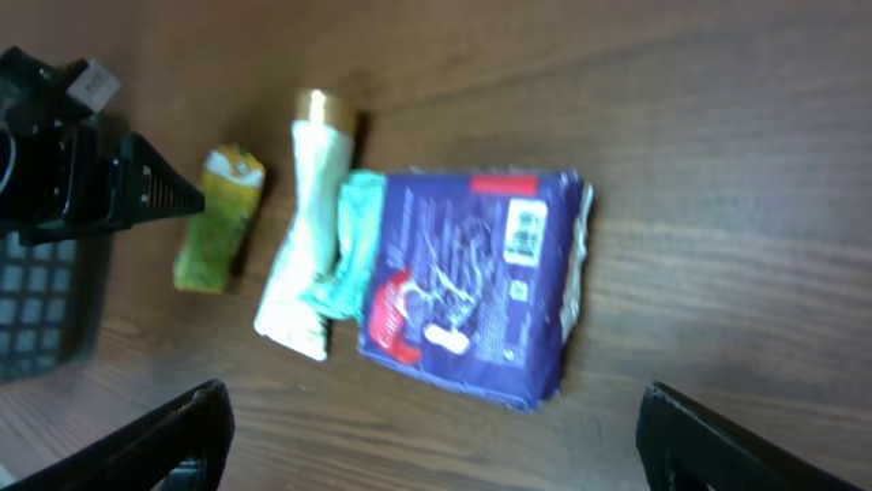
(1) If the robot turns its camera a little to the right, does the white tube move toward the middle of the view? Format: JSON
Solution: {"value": "no"}
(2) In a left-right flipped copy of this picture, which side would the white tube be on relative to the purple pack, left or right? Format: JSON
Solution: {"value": "right"}
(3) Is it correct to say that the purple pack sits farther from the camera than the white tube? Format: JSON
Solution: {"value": "no"}
